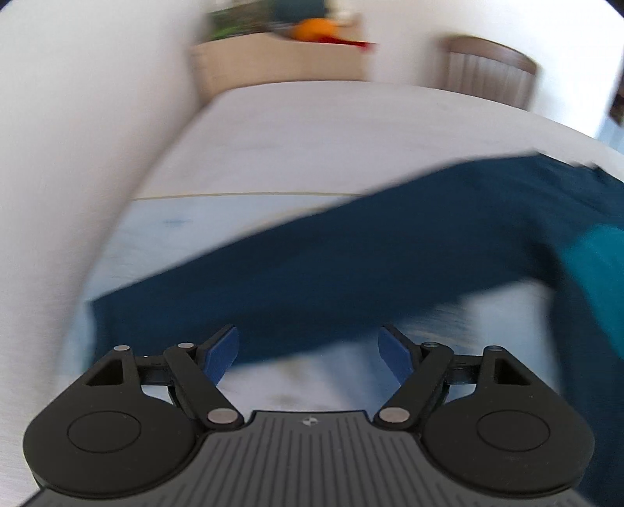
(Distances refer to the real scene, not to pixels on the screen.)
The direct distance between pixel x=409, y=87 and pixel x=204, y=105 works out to sixteen inches.
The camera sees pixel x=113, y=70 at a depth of eleven inches.
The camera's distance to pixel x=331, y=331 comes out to nine inches.
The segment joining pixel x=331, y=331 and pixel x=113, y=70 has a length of seventeen inches.
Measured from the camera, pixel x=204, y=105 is twenty inches away.
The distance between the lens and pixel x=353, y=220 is eleven inches.
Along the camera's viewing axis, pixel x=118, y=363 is three inches out.
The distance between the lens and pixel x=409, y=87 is seventeen inches.
